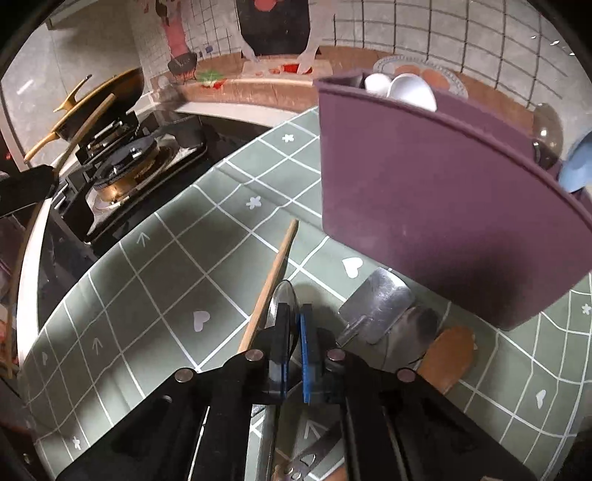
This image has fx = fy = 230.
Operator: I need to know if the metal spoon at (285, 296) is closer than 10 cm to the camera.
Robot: No
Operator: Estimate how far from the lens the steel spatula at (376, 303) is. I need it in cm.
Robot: It's roughly 13.0 cm from the lens.
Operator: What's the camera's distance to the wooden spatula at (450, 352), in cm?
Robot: It's about 9.9 cm away.
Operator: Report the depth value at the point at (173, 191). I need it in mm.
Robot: 216 mm or so.
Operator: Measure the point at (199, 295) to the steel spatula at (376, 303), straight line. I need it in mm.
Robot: Just about 117 mm.
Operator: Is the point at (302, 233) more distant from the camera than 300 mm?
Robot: No
